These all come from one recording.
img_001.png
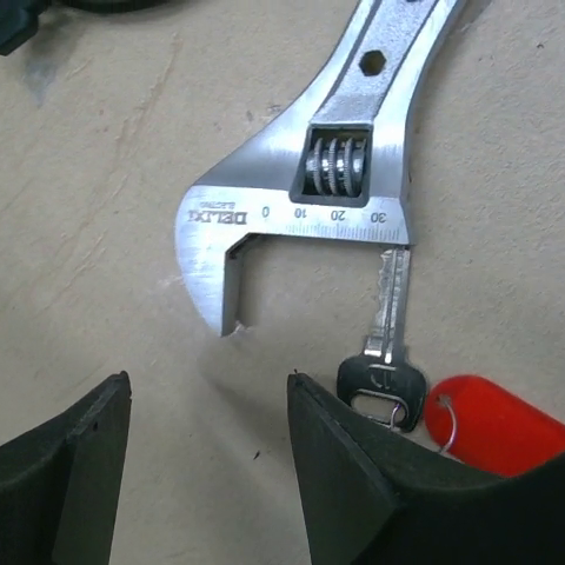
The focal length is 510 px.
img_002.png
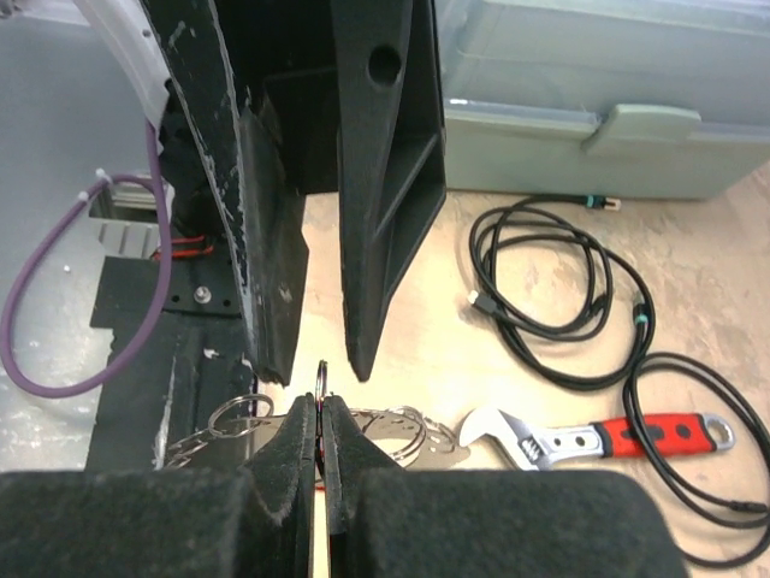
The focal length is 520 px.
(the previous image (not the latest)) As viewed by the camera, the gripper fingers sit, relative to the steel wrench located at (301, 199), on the left.
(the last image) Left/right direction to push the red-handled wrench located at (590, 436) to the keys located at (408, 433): left.
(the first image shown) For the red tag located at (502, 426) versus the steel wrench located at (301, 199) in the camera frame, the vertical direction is down.
